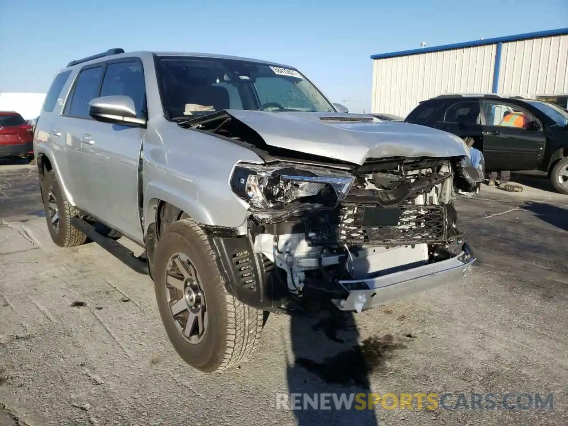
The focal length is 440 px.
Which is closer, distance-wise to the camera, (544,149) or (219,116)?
(219,116)

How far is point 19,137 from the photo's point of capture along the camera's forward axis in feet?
47.2

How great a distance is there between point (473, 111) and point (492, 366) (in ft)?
25.7

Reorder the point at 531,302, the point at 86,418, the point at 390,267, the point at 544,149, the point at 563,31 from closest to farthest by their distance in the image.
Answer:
the point at 86,418
the point at 390,267
the point at 531,302
the point at 544,149
the point at 563,31

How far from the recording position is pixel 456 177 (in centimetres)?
314

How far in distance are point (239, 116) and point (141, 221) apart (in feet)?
4.02

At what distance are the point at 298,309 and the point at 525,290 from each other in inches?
106

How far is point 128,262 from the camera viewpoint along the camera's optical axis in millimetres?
3514

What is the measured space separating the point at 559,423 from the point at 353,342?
4.13ft

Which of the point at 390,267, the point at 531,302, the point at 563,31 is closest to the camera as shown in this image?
the point at 390,267

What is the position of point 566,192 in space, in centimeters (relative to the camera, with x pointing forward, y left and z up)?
(882, -561, 40)

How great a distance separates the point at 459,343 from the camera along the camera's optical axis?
10.2 ft

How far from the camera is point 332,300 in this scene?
7.55 feet

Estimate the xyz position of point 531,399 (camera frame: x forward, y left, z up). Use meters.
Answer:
(2.50, -1.40, -1.05)

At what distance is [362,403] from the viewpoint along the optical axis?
249 cm

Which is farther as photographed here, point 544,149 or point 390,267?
point 544,149

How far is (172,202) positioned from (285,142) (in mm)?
817

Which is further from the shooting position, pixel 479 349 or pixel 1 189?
pixel 1 189

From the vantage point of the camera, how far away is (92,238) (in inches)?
167

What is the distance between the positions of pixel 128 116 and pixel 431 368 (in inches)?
102

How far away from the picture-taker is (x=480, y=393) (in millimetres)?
2553

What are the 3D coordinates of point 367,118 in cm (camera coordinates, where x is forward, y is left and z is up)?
(321, -60, 69)

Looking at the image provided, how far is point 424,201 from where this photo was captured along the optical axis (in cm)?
303
